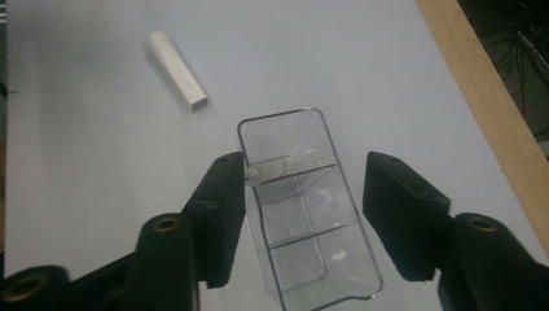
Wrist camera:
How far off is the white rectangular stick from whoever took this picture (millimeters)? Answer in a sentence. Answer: I'd estimate 286 millimetres.
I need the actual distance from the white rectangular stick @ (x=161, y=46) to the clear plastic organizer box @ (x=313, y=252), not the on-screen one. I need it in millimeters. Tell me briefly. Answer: About 256 millimetres.
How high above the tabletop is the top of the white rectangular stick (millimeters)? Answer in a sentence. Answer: It reaches 24 millimetres.
